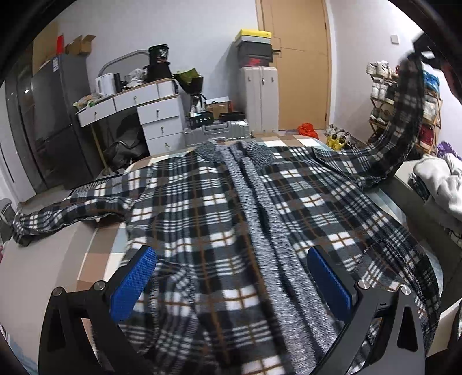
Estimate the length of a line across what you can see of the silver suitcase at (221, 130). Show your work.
Real size ≈ 42.7 cm
Opposite edges: (184, 136), (249, 127)
Size in the image = √((249 − 184)² + (136 − 127)²) = 66 px
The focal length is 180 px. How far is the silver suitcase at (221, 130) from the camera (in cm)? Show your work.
Depth = focal length × real size / size in the image = 180 × 42.7 / 66 = 116.5 cm
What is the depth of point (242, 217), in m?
0.256
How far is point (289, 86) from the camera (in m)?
1.502
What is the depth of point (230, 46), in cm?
118.5
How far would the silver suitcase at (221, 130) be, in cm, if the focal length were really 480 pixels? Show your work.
Depth = focal length × real size / size in the image = 480 × 42.7 / 66 = 310.5 cm
